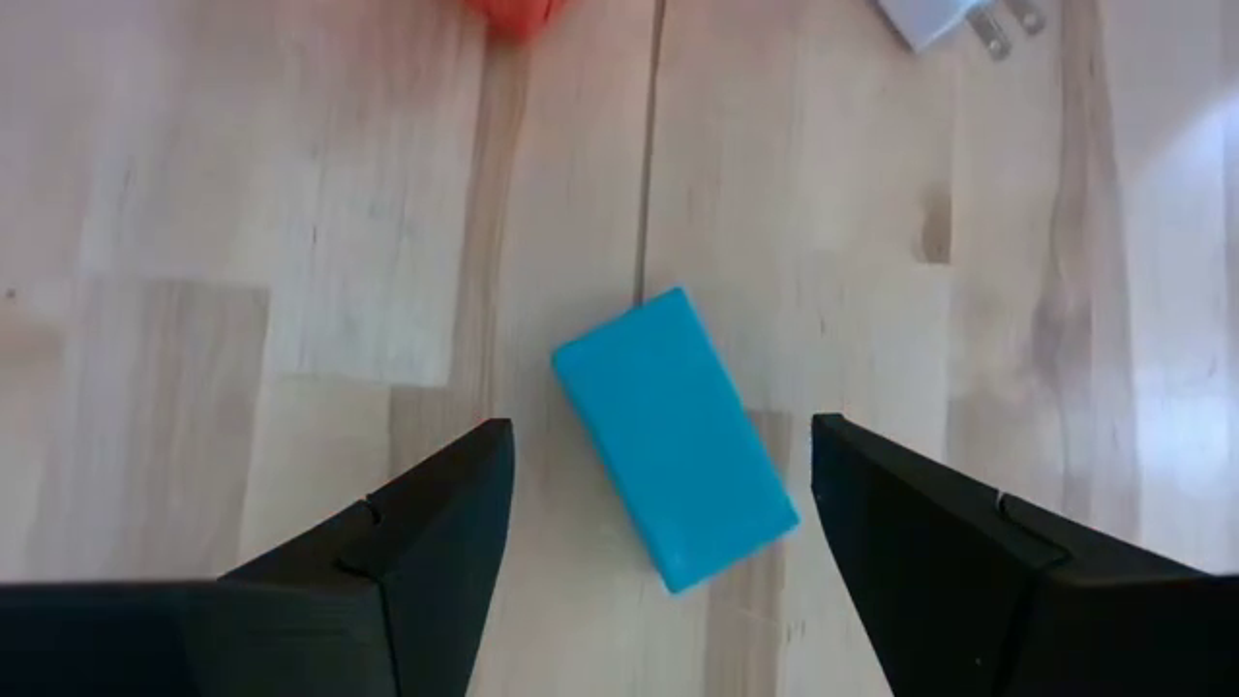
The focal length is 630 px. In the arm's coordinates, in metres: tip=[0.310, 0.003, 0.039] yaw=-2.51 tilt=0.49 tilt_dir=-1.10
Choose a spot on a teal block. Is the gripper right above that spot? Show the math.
Teal block: pixel (674, 436)
Going straight down, the gripper lands at: (652, 443)
Error right in the image: about 0.005 m
Error up in the image: about 0.002 m
Image right, in the arm's axes = (cos(yaw), sin(yaw)) = (cos(-2.51), sin(-2.51)) = (-0.807, -0.590)
Image up, in the arm's axes = (-sin(yaw), cos(yaw)) = (0.590, -0.807)
Move = error right * image right + error up * image up = 0.005 * (-0.807, -0.590) + 0.002 * (0.590, -0.807) = (-0.003, -0.005) m
Goal = tip + move = (0.310, 0.003) + (-0.003, -0.005) = (0.307, -0.002) m
Distance to move = sqrt((-0.003)^2 + (-0.005)^2) = 0.006 m
Lined up (within 0.02 m)? 0.006 < 0.02, so yes
